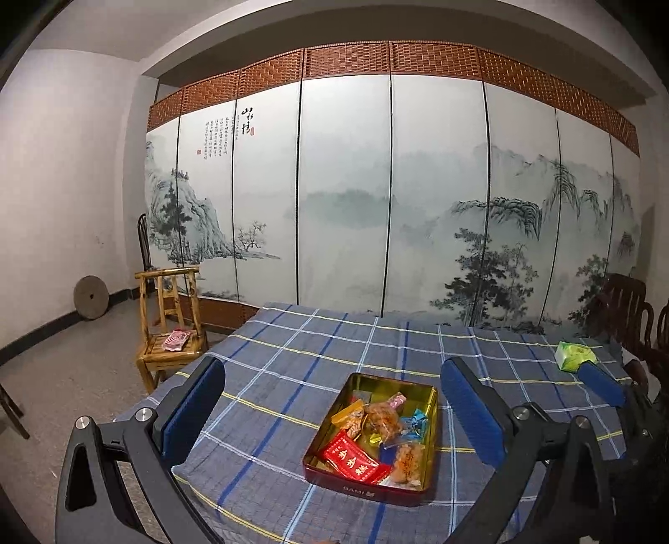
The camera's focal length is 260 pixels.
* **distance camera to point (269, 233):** 147 cm
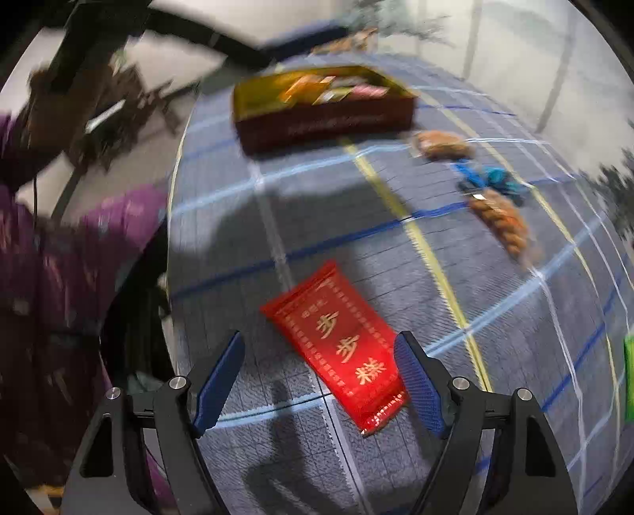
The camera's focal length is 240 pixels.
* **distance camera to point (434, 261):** 17 cm
